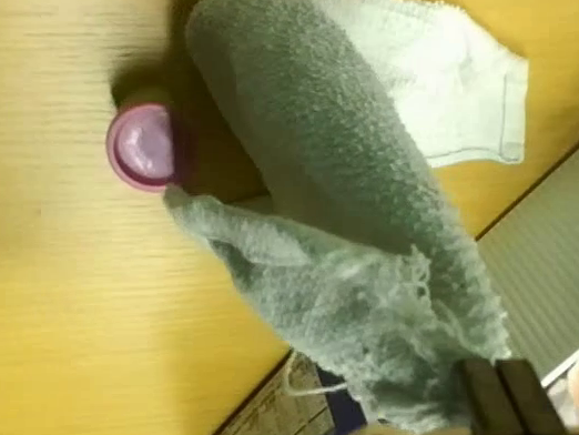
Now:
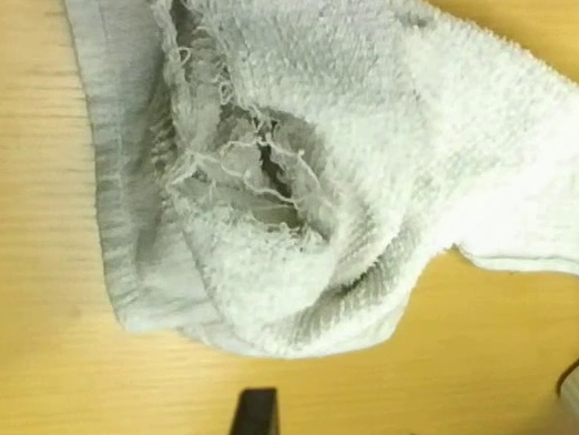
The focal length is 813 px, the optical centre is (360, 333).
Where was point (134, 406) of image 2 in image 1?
[94, 291]
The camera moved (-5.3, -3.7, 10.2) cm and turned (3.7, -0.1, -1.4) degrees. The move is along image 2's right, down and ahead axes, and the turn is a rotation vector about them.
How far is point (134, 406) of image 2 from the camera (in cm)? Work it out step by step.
Match in image 1: (94, 291)
Lens distortion: small
Without the rotation = (94, 291) rotated by (-3.7, 0.1, 1.4) degrees = (96, 337)
Shift in y = 337 − 406 = -69 px
Pixels from centre = 337 − 333 = 4 px
Depth = (focal length × move down − pixels from centre × move ahead) ÷ shift = (813 × (-3.7) − 4 × 10.2) ÷ (-69) = (-3008.1 − 40.8) ÷ (-69) = -3048.9 ÷ (-69) = 44.2 cm
